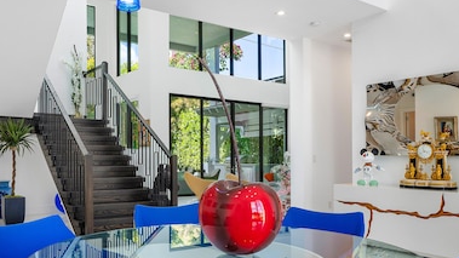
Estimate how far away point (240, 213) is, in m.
1.65
